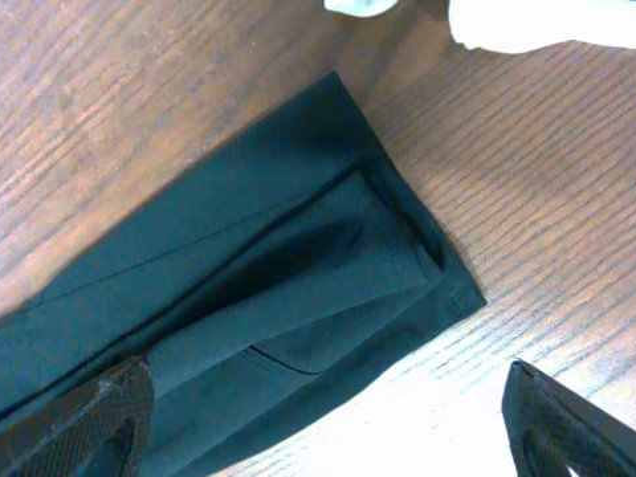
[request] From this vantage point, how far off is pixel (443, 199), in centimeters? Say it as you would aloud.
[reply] nineteen centimetres
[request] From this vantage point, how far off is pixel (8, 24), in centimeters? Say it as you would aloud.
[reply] twenty-four centimetres
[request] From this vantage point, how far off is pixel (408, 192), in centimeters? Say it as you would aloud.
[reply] twenty centimetres
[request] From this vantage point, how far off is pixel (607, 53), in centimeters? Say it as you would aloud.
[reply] seventeen centimetres
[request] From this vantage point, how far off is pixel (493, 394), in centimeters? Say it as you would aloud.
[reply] nineteen centimetres
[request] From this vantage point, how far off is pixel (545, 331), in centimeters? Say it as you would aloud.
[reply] nineteen centimetres
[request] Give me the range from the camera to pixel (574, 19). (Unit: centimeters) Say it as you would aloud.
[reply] sixteen centimetres
